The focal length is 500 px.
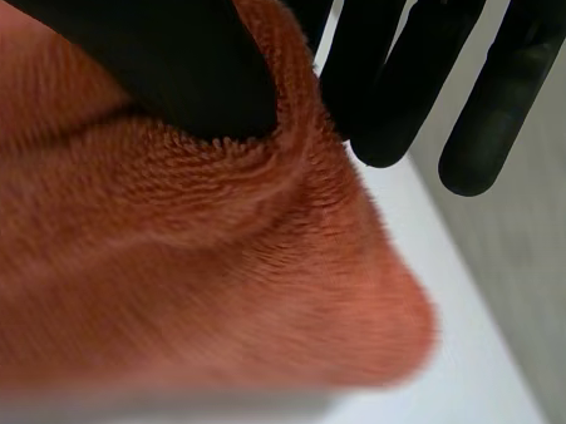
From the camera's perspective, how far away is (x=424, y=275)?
48.1cm

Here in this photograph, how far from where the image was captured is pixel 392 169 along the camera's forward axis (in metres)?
0.574

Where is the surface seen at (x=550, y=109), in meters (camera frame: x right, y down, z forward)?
(0.323, -0.123, 0.568)

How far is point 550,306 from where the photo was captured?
0.569 m

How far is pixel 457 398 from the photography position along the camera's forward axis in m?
0.403

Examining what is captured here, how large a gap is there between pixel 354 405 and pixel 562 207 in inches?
16.16

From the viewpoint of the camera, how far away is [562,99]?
0.559 meters

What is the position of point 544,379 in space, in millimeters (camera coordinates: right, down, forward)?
(309, 198, 573)

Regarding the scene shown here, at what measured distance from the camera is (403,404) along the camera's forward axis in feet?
1.094

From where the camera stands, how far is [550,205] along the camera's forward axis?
569 mm

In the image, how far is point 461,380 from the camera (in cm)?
42.7

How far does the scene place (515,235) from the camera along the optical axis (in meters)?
0.592

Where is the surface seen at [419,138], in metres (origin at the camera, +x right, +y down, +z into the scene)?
(0.189, -0.101, 0.665)

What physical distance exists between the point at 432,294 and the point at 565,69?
32.7cm
